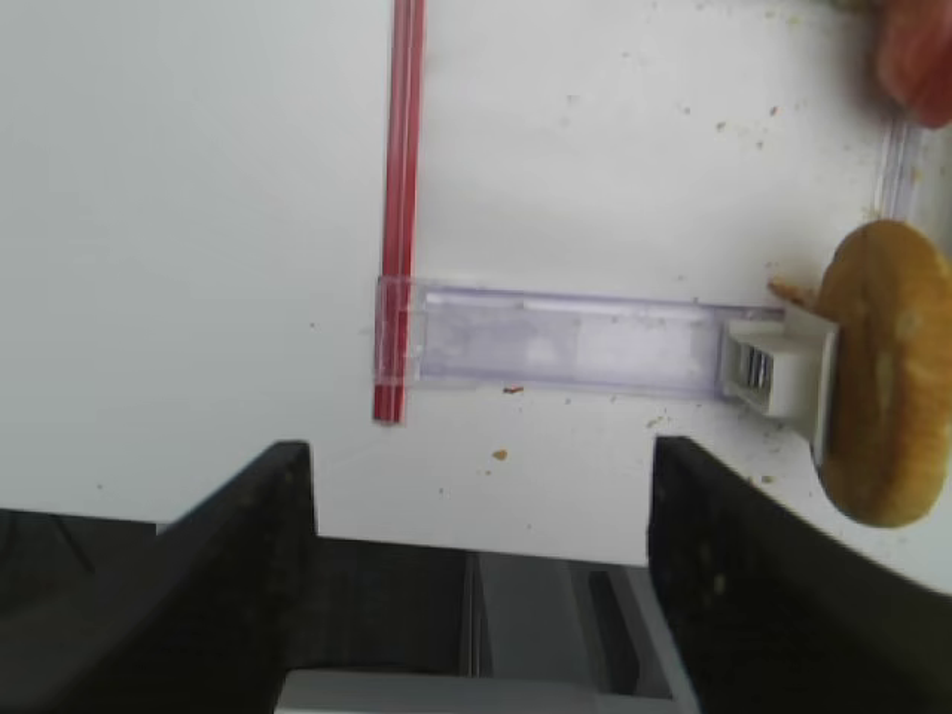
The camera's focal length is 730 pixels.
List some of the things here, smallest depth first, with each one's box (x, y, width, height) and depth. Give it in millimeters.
1. round brown bread: [815, 220, 137, 307]; 185 mm
2. white plastic block: [720, 305, 119, 161]; 211 mm
3. red strip: [373, 0, 52, 424]; 245 mm

